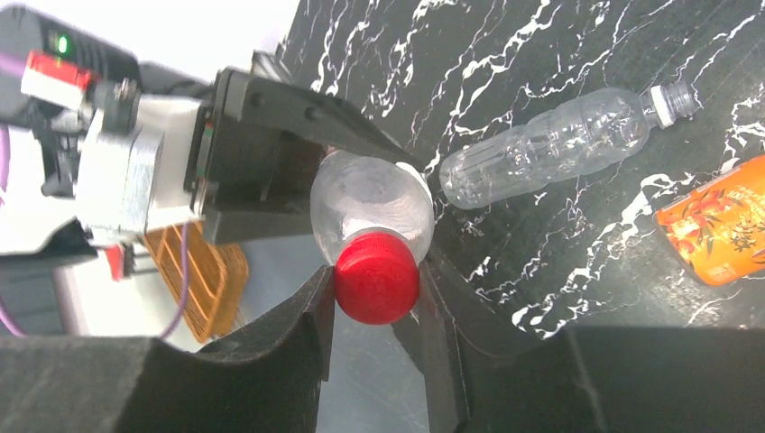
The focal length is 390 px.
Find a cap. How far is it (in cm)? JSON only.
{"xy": [375, 266], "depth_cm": 13.6}
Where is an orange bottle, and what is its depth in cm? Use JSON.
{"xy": [713, 220], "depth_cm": 24.8}
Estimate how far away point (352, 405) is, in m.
0.64
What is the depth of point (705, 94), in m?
0.29
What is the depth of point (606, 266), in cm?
35.3
